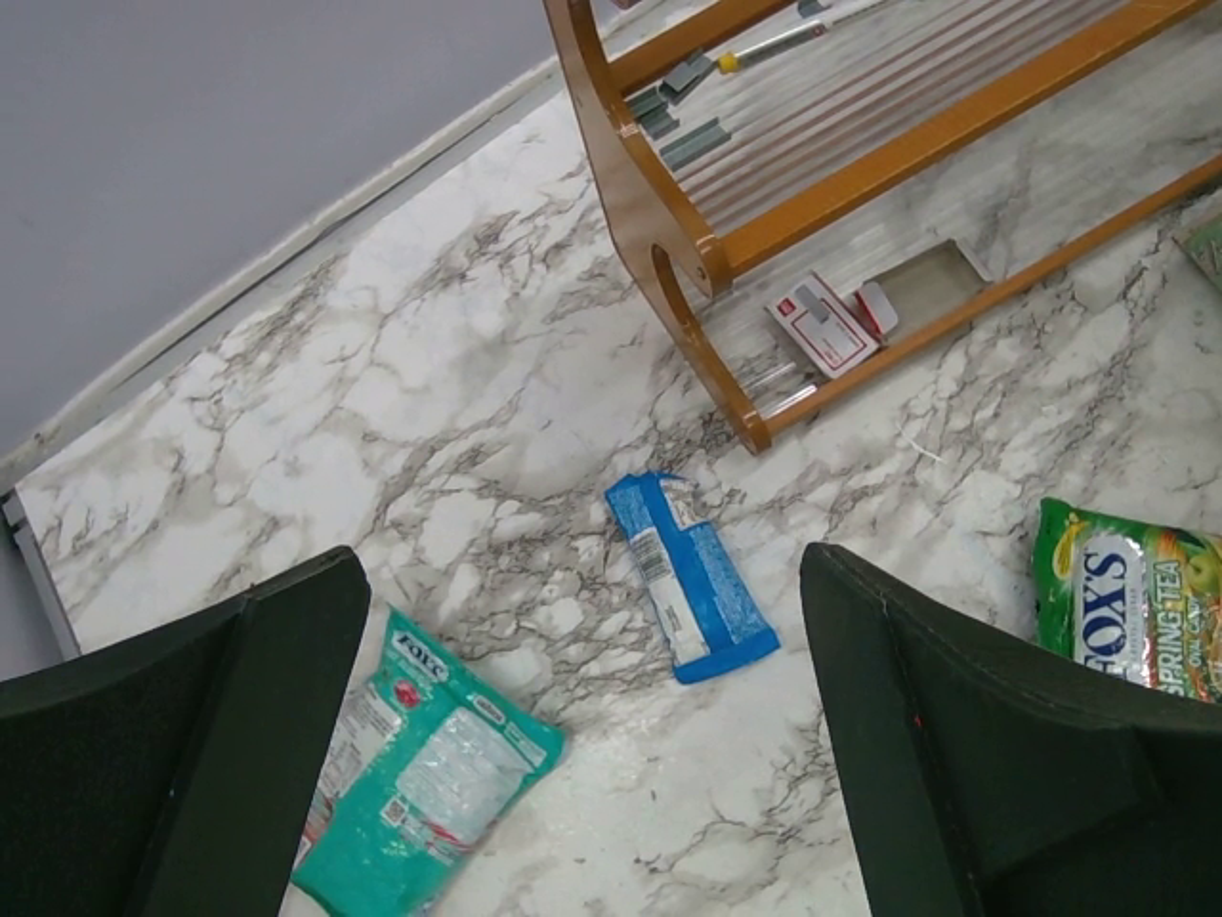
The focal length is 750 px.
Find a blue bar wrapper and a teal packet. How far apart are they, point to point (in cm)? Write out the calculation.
Blue bar wrapper: at (715, 629), depth ≈ 43.7 cm
Teal packet: at (430, 755), depth ≈ 42.1 cm
Offset in the image plane ≈ 17.6 cm
Depth offset = 43.7 - 42.1 = 1.6 cm
Distance = √(offset in the image plane² + depth offset²) = √(17.6² + 1.6²) = 17.7 cm
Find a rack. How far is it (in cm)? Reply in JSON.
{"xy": [842, 125], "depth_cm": 36.5}
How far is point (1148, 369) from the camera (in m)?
0.46
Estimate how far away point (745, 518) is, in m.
0.47
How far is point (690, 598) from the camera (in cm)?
44.2
